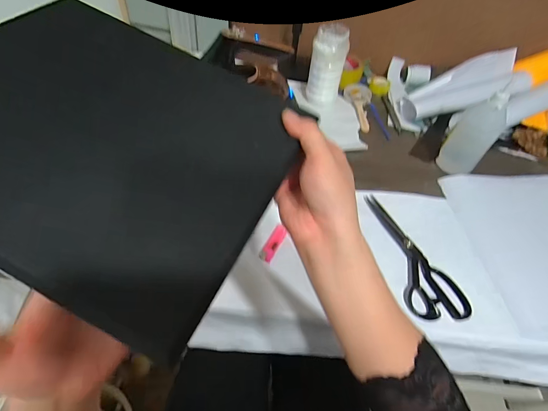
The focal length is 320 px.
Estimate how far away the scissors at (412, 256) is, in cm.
54.4
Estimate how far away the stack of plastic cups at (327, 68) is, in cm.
74.9
